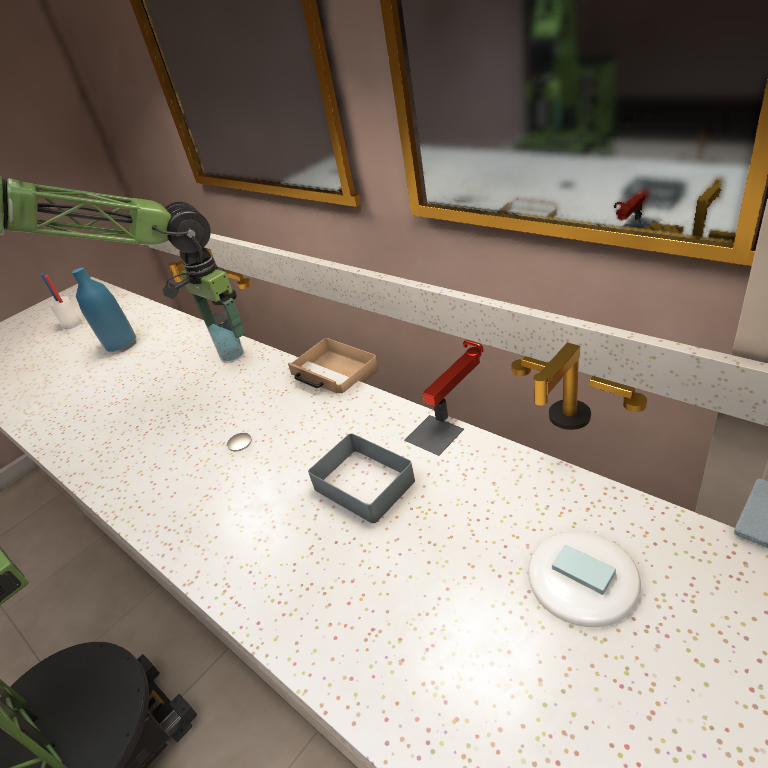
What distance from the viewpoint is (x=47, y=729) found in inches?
64.27

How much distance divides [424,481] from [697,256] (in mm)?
792

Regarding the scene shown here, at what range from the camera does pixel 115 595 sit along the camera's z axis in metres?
2.280

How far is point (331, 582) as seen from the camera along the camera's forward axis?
3.495 feet

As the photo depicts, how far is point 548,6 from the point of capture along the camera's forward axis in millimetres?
1232

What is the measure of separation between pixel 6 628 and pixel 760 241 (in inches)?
107.13

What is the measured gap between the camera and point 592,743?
79.3 centimetres

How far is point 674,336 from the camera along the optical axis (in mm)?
1494

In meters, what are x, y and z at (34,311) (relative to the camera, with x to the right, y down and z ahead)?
(-1.359, -0.282, 2.265)

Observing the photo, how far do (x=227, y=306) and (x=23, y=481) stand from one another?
91.59 inches

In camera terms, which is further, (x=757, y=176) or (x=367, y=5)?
(x=367, y=5)

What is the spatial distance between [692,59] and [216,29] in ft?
4.885

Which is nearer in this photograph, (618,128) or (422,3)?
(618,128)

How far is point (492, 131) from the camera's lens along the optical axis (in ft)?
4.846

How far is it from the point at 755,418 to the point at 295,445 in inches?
38.93

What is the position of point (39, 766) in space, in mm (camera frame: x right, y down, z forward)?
(-920, 1021, 1556)

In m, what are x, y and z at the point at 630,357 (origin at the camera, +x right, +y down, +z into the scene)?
(0.549, -0.059, 1.298)

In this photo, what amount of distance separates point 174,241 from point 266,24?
3.275ft

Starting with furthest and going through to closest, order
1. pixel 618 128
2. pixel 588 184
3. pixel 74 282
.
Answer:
pixel 74 282 → pixel 588 184 → pixel 618 128

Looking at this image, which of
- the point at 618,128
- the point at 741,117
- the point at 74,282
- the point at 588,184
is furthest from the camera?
the point at 74,282

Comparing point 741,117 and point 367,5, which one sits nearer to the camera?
point 741,117

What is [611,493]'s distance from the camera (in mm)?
1116

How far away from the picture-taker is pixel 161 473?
1384 mm
